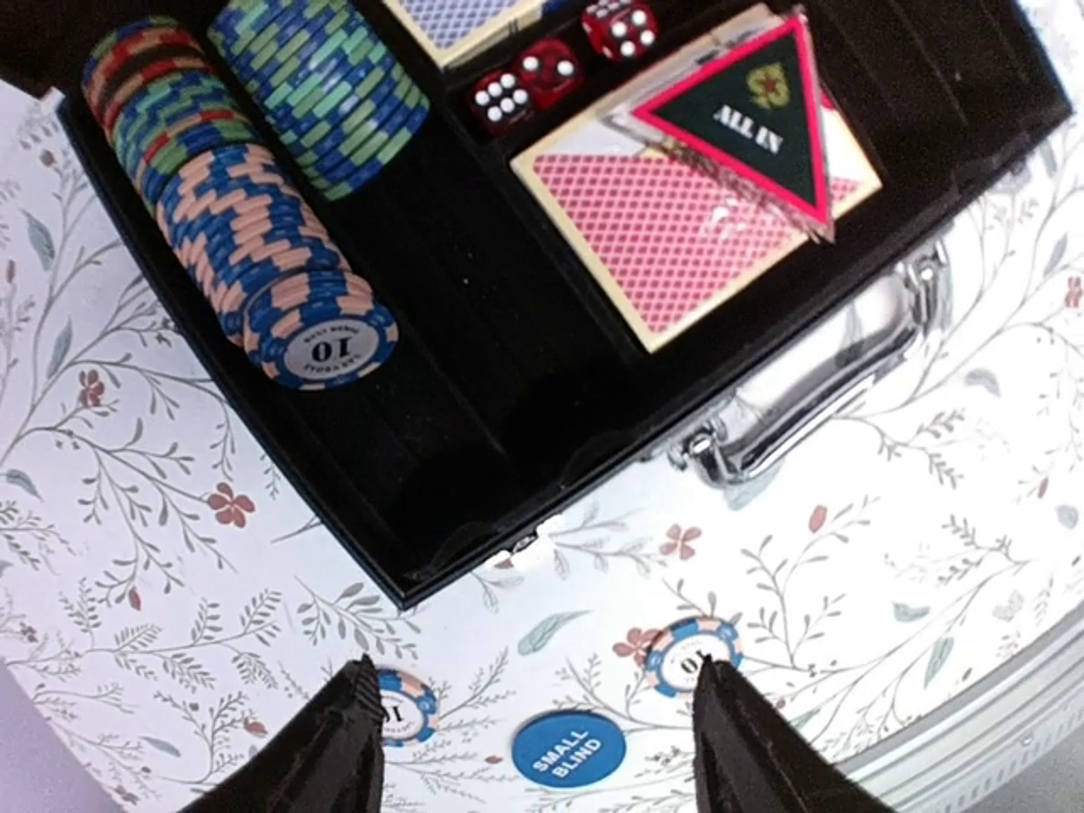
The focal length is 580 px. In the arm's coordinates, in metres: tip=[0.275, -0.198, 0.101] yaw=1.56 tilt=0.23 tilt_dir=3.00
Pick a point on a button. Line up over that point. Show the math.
Button: at (568, 751)
Spot straight below the gripper: (532, 536)
Error right in the picture ≈ 0.015 m
Error up in the picture ≈ -0.122 m
Picture right, in the arm's axes = (cos(yaw), sin(yaw)) = (cos(1.56), sin(1.56)) = (0.011, 1.000)
Picture up, in the arm's axes = (-sin(yaw), cos(yaw)) = (-1.000, 0.011)
Move = error right × picture right + error up × picture up = 0.015 × (0.011, 1.000) + (-0.122) × (-1.000, 0.011) = (0.122, 0.014) m
Target = tip + move = (0.275, -0.198) + (0.122, 0.014) = (0.397, -0.184) m
Distance to move = √(0.122² + 0.014²) = 0.123 m
Already lined up (within 0.02 m)? 0.123 ≥ 0.02, so no
